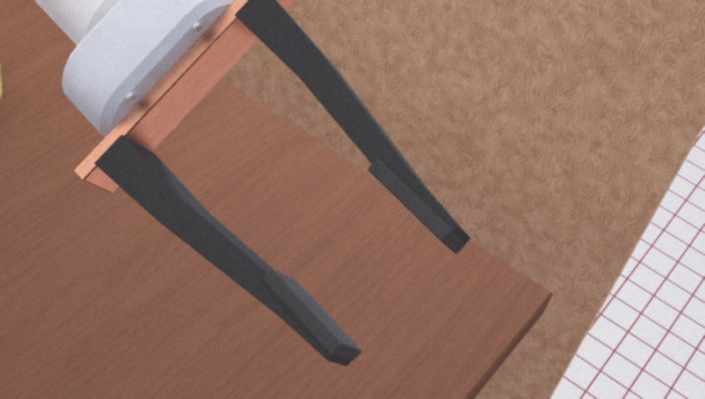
(1) Depth to point [135, 209], please. Spell it out.
Solution: eighty-six centimetres
(2) Depth to point [36, 375], please. Spell it out.
Solution: seventy-five centimetres
(3) Depth to point [69, 91], please. Spell it out.
Solution: forty-one centimetres
(4) Depth to point [200, 228], please. Spell it out.
Solution: thirty-eight centimetres
(5) Depth to point [343, 93], please. Spell it out.
Solution: thirty-eight centimetres
